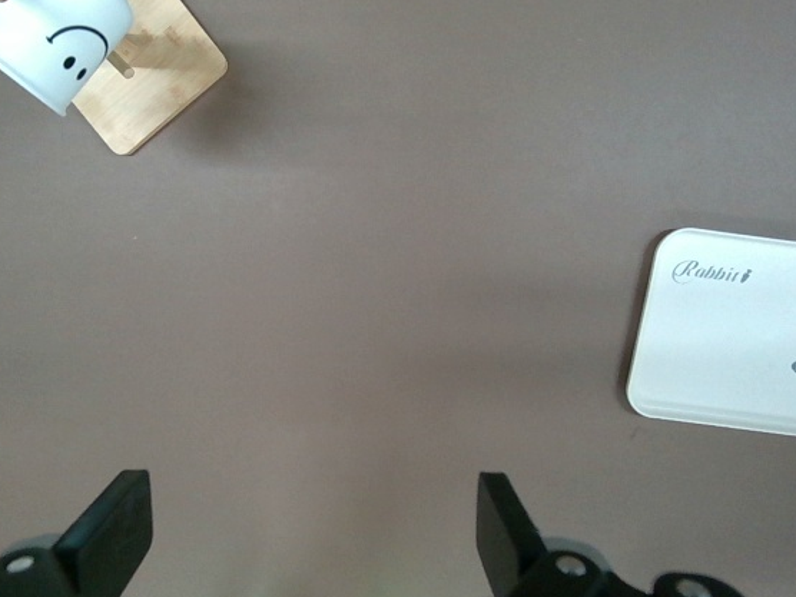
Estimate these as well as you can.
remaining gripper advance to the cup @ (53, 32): 7.4in
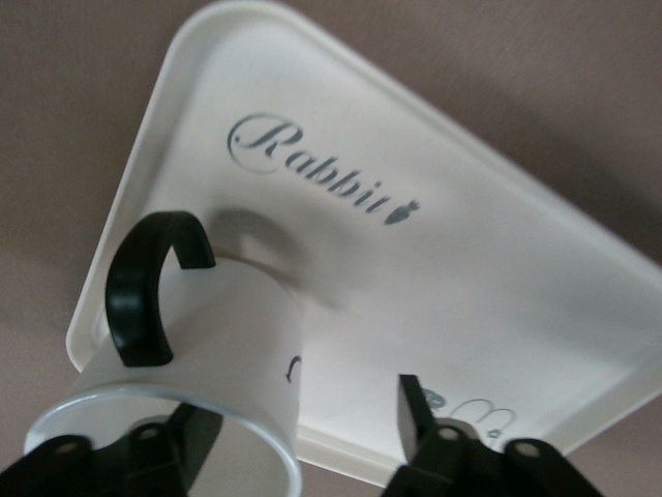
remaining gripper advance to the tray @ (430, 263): 1.5in
